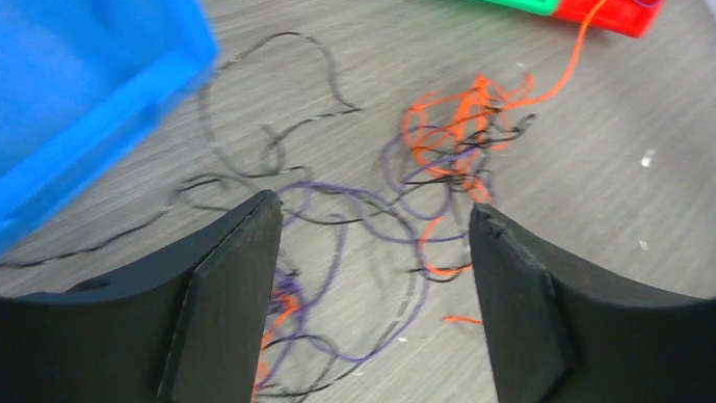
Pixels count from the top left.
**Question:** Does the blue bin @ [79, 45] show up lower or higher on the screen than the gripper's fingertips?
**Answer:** higher

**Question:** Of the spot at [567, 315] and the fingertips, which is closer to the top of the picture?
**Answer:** the fingertips

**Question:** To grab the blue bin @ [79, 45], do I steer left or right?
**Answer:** left

